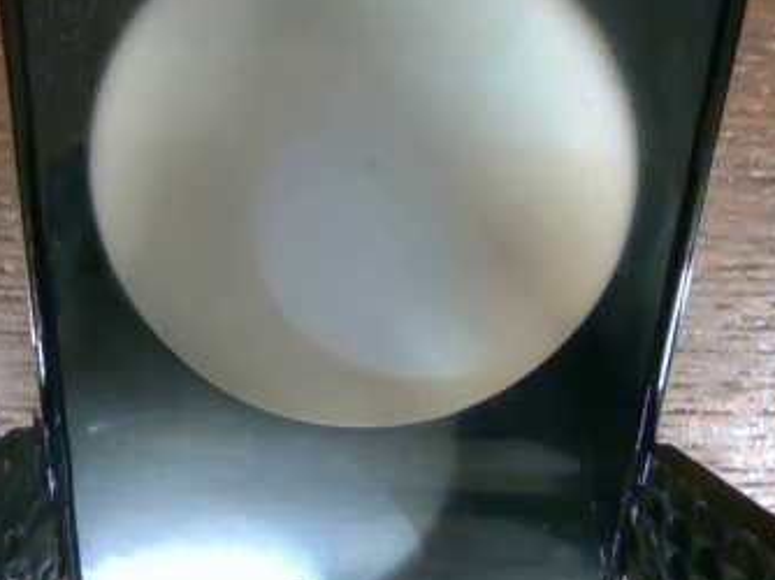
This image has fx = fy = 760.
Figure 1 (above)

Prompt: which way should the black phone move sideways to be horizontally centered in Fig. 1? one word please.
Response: Right

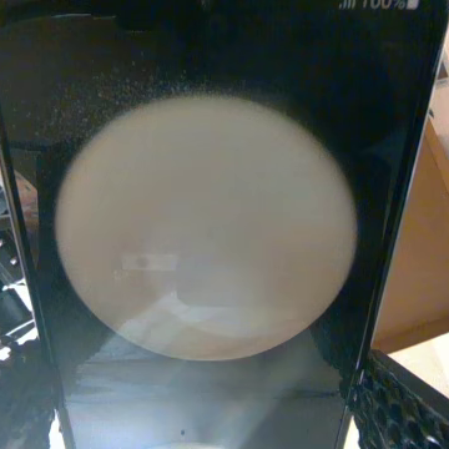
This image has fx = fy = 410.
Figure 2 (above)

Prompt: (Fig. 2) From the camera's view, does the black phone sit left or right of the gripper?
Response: Right

